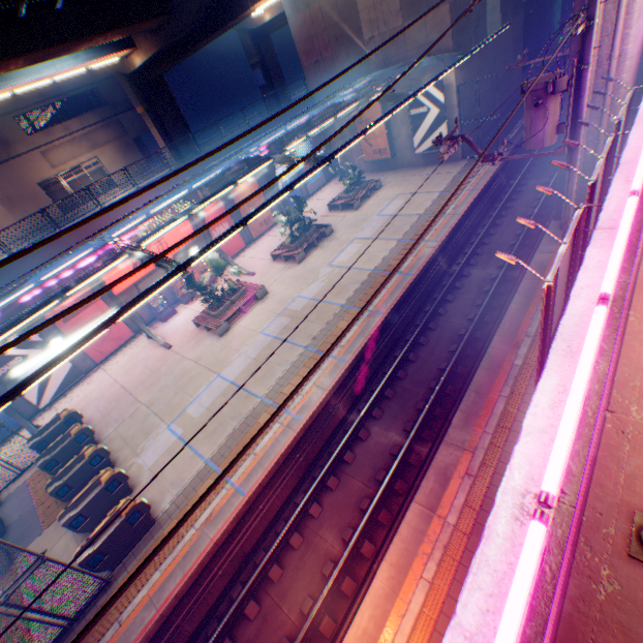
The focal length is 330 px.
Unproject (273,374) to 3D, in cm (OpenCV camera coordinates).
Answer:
(-210, 232, 1443)

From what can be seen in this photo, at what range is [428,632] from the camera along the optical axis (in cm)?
692

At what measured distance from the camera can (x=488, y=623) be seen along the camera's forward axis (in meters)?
2.35

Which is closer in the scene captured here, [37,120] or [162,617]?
[162,617]

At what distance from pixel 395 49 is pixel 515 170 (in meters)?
11.8

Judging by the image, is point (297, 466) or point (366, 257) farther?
point (366, 257)

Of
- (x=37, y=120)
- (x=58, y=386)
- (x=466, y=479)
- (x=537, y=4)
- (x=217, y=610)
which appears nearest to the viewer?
(x=466, y=479)

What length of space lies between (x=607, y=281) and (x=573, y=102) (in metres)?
8.09

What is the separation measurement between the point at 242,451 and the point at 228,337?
52.9 feet

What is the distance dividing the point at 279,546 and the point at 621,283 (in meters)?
10.8

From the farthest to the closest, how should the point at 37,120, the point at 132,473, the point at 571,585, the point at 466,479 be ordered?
the point at 37,120 > the point at 132,473 > the point at 466,479 > the point at 571,585

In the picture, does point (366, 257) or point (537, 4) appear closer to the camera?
point (366, 257)

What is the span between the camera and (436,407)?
1188cm

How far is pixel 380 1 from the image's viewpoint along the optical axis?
21.4 m

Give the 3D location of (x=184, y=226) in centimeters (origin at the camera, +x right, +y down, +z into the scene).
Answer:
(-919, -635, 2217)

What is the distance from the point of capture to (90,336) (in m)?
7.76

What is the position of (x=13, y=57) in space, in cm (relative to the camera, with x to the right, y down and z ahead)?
(-1368, -1176, 1470)

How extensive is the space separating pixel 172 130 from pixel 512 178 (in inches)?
1101

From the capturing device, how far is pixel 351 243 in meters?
21.1

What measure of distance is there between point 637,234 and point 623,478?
15.0 feet

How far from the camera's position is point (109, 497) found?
11651 mm

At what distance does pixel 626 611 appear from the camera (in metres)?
1.68

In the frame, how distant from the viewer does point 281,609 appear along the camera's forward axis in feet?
29.9
